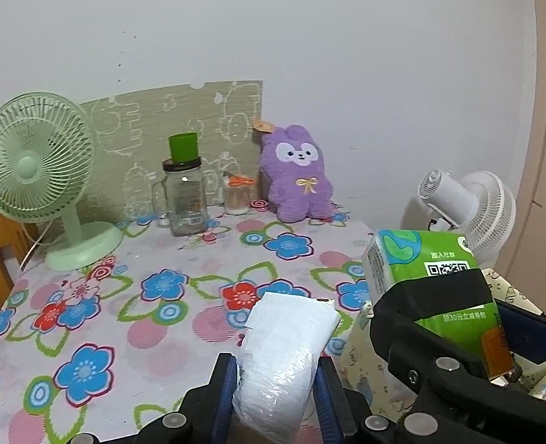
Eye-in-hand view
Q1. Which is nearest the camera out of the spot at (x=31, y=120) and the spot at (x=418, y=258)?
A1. It's the spot at (x=418, y=258).

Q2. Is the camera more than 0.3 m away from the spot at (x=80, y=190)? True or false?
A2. True

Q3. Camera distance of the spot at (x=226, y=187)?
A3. That's 0.640 m.

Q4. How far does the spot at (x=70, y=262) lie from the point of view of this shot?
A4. Around 0.482 m.

